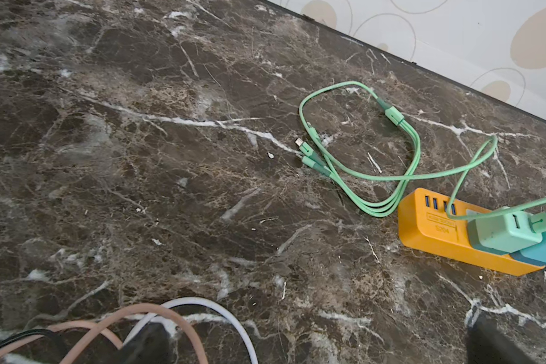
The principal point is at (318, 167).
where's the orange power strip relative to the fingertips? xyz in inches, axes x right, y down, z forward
(4.2, 0.1, 7.4)
